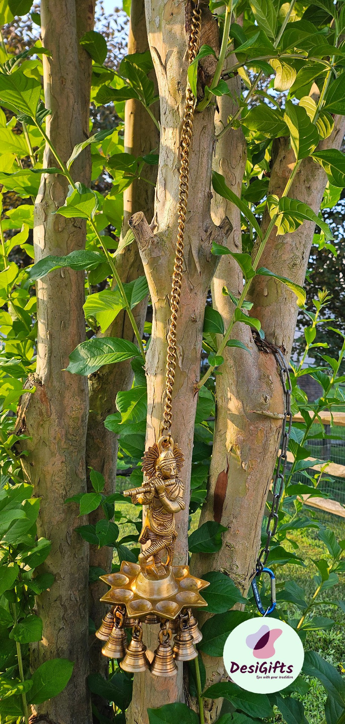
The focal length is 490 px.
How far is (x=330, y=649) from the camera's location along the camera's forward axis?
211cm

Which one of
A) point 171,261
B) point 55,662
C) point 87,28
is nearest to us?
point 171,261

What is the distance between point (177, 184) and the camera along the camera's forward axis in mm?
820

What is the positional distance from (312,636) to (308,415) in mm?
1565

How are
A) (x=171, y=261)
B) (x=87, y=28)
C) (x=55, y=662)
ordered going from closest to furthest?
(x=171, y=261) → (x=55, y=662) → (x=87, y=28)

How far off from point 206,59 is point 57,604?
1.15 metres

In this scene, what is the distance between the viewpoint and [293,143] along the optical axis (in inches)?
32.3

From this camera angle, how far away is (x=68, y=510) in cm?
116

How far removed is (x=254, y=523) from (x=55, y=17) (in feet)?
3.92

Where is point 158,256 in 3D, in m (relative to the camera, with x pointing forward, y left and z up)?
(0.80, 0.02, 0.17)

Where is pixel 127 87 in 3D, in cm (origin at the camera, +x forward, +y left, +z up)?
(116, 11, 65)

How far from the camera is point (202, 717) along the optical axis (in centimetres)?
91

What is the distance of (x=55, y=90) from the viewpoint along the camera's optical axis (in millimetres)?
1105

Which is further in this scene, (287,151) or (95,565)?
(95,565)

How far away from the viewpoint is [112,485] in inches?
55.6

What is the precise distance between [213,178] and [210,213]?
124 millimetres

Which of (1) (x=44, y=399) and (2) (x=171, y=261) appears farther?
(1) (x=44, y=399)

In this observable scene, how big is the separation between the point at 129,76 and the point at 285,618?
55.3 inches

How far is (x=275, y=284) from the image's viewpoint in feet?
3.46

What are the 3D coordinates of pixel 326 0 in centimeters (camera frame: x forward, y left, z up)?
(88, -28, 65)

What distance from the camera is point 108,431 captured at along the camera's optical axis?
1340 millimetres

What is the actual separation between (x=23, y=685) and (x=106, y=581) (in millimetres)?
350

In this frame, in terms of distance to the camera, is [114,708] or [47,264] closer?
[47,264]
